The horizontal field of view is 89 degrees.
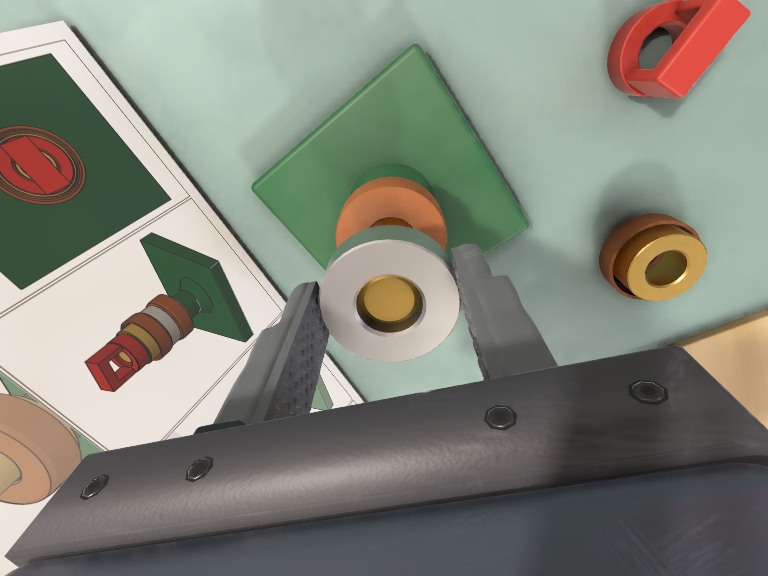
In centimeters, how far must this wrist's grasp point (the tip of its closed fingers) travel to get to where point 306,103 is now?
14.7

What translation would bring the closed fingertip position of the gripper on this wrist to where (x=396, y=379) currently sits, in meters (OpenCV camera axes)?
(0.009, 0.080, 0.185)

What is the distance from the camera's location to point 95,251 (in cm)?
21.5

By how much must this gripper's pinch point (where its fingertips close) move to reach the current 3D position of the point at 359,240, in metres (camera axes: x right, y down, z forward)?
(-0.010, -0.016, -0.017)

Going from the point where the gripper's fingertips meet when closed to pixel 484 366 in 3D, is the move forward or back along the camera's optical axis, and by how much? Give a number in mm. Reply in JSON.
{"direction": "back", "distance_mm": 63}

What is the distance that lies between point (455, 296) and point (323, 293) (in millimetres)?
48

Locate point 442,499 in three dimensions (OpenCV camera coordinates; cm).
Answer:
(0.8, 2.8, 5.2)

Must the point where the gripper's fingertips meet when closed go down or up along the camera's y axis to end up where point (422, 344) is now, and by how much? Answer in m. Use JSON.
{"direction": "down", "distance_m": 0.023}

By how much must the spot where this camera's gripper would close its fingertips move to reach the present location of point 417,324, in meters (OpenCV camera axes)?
(0.011, 0.015, -0.006)

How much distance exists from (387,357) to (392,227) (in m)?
0.05

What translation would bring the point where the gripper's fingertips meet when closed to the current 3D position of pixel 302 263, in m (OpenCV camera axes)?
(-0.062, -0.017, 0.134)

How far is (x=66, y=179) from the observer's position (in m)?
0.21

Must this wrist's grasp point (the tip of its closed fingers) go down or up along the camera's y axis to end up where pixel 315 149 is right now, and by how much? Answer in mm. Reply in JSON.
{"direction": "up", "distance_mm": 82}

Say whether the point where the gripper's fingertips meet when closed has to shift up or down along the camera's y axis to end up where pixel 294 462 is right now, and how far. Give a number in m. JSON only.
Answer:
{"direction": "down", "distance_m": 0.028}

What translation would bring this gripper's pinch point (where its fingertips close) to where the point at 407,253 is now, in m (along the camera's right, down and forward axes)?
(0.006, -0.011, -0.021)

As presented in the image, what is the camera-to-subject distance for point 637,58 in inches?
8.24

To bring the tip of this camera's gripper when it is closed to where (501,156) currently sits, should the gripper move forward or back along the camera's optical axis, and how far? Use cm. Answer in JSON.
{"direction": "forward", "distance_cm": 9.4}

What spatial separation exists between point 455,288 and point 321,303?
49 millimetres

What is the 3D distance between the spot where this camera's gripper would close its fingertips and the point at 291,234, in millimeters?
146

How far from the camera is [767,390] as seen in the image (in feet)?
1.07
